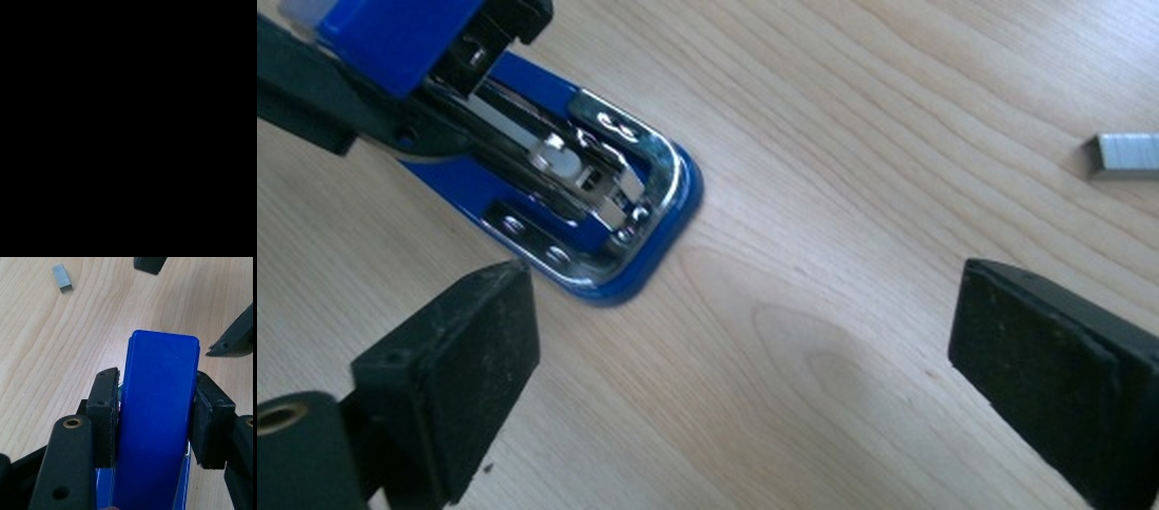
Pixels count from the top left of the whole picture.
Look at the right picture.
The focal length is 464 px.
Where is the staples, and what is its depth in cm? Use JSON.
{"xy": [1123, 154], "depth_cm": 14.2}
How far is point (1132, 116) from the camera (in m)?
0.15
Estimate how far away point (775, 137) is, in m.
0.16
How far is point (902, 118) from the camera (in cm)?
15.8
